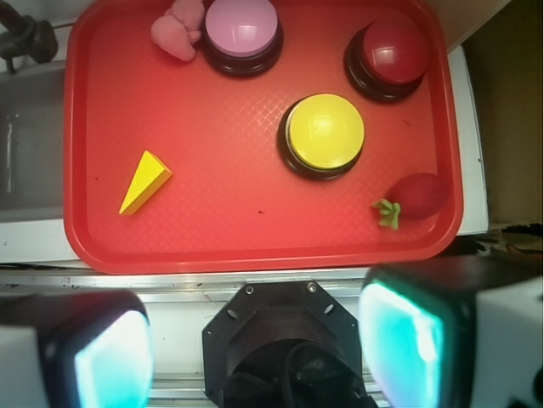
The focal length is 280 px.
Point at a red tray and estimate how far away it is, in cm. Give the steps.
Position in the image: (222, 246)
Opposite edges: (65, 137), (456, 137)
Size in the image = 456 − 65 = 391 px
True size ≈ 41.1 cm
Distance = focal length × true size ÷ size in the image = 280 × 41.1 ÷ 391 = 29.4 cm
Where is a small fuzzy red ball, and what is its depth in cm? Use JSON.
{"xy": [418, 194], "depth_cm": 25.8}
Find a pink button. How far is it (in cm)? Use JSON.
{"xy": [244, 31], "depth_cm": 27.4}
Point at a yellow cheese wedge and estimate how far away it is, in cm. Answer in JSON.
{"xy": [144, 182], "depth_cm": 27.0}
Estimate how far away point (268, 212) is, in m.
0.293
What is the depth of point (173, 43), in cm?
28.0
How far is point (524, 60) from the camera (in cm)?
24.3
